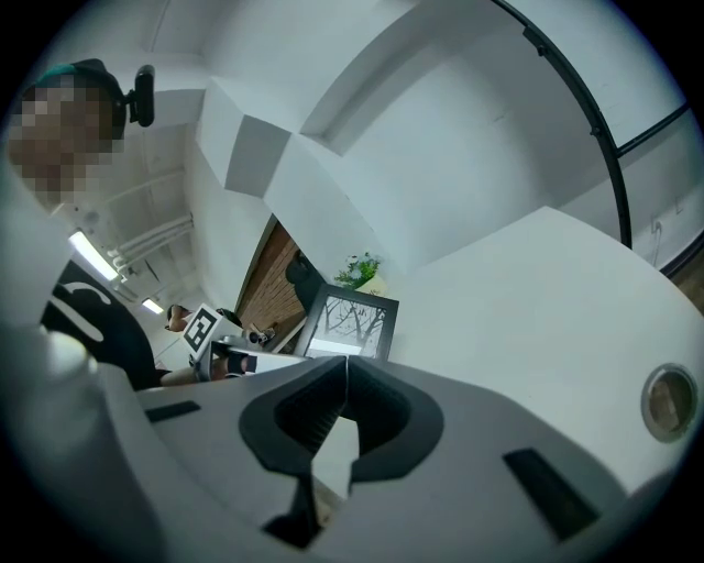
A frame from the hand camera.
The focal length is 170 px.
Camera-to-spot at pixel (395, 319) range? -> 7.3 inches
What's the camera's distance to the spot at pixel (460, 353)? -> 8.0 inches
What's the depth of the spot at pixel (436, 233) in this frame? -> 25.1 inches
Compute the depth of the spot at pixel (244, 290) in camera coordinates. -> 82.7 inches
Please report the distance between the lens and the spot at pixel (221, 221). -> 50.6 inches
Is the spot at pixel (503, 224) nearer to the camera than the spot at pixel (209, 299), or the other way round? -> the spot at pixel (503, 224)
